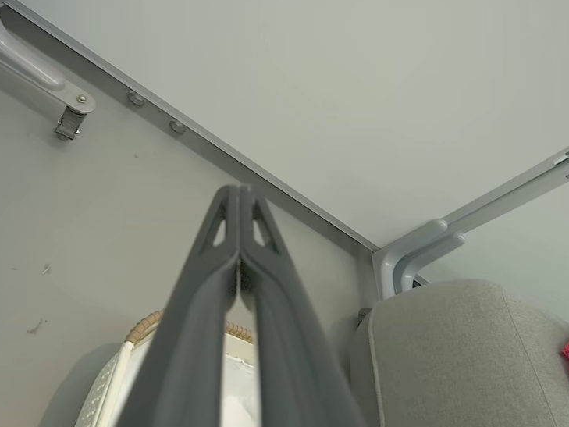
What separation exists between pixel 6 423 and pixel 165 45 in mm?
619

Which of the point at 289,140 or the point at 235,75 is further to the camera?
the point at 289,140

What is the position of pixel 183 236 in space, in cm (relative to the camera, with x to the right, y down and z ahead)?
(-19.0, 4.3, 69.7)

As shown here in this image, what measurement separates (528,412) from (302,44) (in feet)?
2.038

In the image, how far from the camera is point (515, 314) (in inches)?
23.67

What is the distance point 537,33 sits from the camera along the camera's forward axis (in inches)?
24.82

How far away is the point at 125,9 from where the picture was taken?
1.987 ft

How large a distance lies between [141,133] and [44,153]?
219mm

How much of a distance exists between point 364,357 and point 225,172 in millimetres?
486

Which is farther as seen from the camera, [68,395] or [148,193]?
[148,193]

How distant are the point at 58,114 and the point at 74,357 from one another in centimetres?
43.7

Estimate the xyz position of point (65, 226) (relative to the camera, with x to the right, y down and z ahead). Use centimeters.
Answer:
(-34.0, 2.1, 54.4)

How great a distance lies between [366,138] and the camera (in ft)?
2.533

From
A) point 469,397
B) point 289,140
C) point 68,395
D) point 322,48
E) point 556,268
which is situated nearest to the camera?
point 68,395

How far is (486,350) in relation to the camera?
56.8cm

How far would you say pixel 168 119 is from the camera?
0.848 meters

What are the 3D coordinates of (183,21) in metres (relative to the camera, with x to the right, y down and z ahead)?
(-0.171, -0.334, 0.620)

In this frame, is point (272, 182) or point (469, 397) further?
point (272, 182)

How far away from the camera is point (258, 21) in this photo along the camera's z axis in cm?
62.1

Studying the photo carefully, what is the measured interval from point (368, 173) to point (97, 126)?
56.6 centimetres

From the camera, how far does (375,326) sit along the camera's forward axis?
2.356 feet

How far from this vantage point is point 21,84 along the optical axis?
61.2 cm

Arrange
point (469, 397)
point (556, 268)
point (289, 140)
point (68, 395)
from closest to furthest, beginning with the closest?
point (68, 395), point (469, 397), point (289, 140), point (556, 268)
